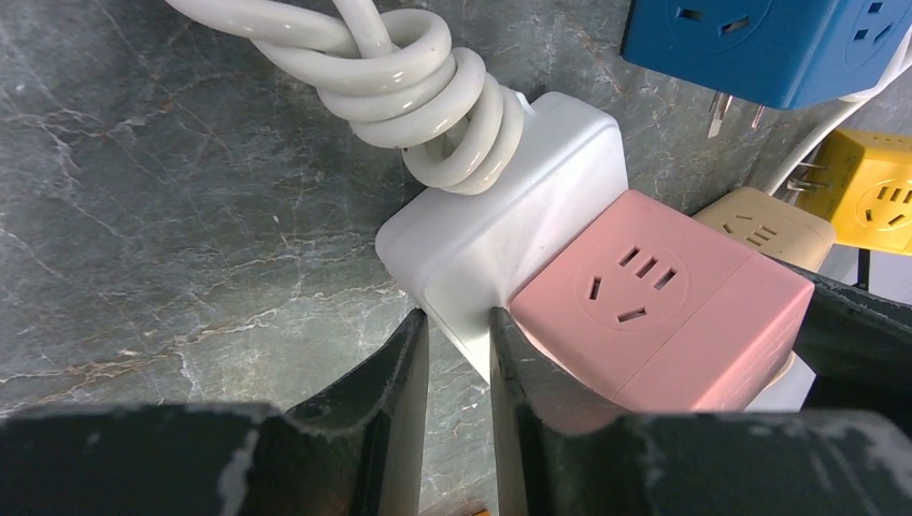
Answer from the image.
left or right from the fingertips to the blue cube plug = Right.
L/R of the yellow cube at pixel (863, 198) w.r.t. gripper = Right.
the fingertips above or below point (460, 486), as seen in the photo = Above.
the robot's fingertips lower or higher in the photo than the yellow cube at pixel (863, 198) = Lower.
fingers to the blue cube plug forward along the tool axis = 0.034 metres.
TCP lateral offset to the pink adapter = Right: 0.058 metres.
